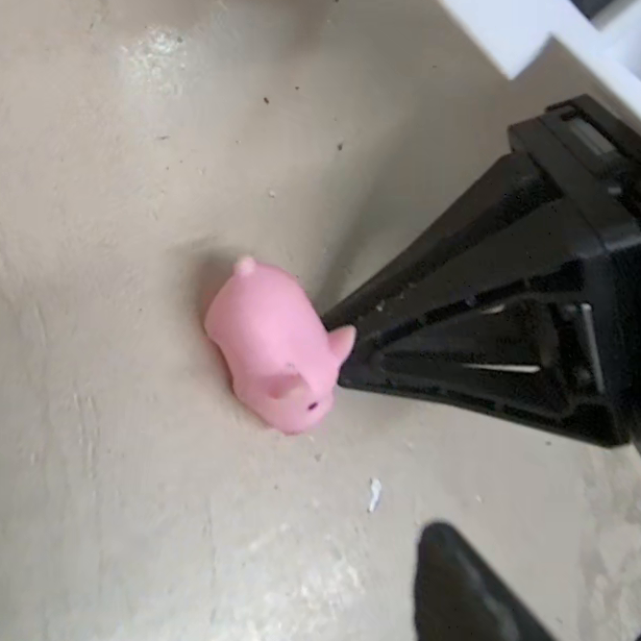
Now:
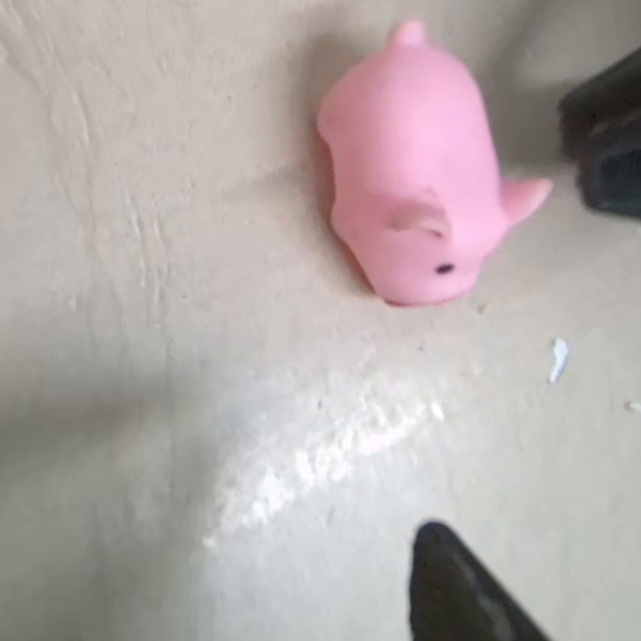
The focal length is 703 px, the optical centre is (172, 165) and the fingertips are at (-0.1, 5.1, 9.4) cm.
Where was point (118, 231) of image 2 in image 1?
[64, 406]
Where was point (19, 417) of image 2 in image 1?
out of view
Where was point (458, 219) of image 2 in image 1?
[313, 389]
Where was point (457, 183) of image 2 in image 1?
[308, 364]
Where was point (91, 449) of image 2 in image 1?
[43, 564]
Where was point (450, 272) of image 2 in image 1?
[304, 426]
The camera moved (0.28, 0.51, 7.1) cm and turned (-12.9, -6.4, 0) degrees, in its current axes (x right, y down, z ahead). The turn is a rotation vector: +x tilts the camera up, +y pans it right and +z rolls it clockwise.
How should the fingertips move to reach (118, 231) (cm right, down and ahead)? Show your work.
Match in image 1: (64, 406)
Lens distortion: small
Corrected for the turn = (64, 406) rotated by (12.9, 6.4, 0) degrees = (147, 237)
Disparity in x = 147 - 118 = 29 px
Pixels from centre = 147 - 172 = -25 px
Depth = (focal length * move right - pixels from centre * move ahead) / disparity = (703 * 0.28 - (-25) * 7.1) / 29 = (196.84 - (-177.5)) / 29 = 374.34 / 29 = 12.9 cm
Right of the camera = (x - centre x) * depth / focal length = (118 - 172) * 12.9 / 703 = -1.0 cm
Down from the camera = (y - centre y) * depth / focal length = (231 - 165) * 12.9 / 703 = 1.2 cm
From the fingertips = (right, down, depth) - fingertips = (-1.0, 1.2, 12.9) - (-0.1, 5.1, 9.4) = (-0.9, -3.9, 3.5) cm
Would the fingertips close on that exact spot? no
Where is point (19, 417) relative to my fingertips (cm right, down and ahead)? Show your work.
Match in image 1: out of view, so can't triangulate
Depth: about 12.0 cm
Right of the camera: about -2.6 cm
Down from the camera: about 4.0 cm
From the fingertips = (right, down, depth) - fingertips = (-2.6, 4.0, 12.0) - (-0.1, 5.1, 9.4) = (-2.5, -1.1, 2.6) cm
Would the fingertips close on that exact spot? no
